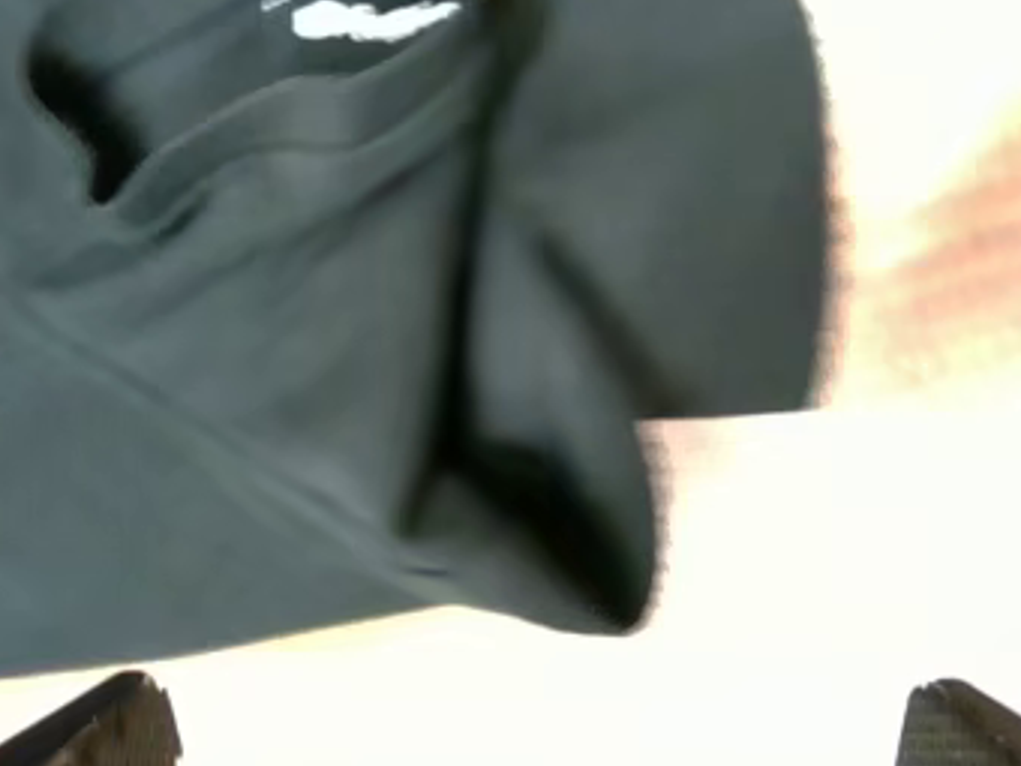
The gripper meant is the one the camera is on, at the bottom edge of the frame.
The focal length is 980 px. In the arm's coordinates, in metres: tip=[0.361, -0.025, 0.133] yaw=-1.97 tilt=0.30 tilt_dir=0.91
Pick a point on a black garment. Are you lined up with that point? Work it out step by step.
Black garment: at (145, 316)
Going straight down, the gripper lands at: (713, 330)
Gap right in the image ≈ -0.136 m
Gap up in the image ≈ -0.004 m
Image right, in the arm's axes = (cos(yaw), sin(yaw)) = (cos(-1.97), sin(-1.97)) = (-0.389, -0.921)
Image up, in the arm's axes = (-sin(yaw), cos(yaw)) = (0.921, -0.389)
Move = gap right × image right + gap up × image up = -0.136 × (-0.389, -0.921) + (-0.004) × (0.921, -0.389) = (0.049, 0.127) m
Target = tip + move = (0.361, -0.025) + (0.049, 0.127) = (0.410, 0.102) m
Length of the move = √(0.049² + 0.127²) = 0.136 m
Lined up (within 0.02 m)? 0.136 ≥ 0.02, so no
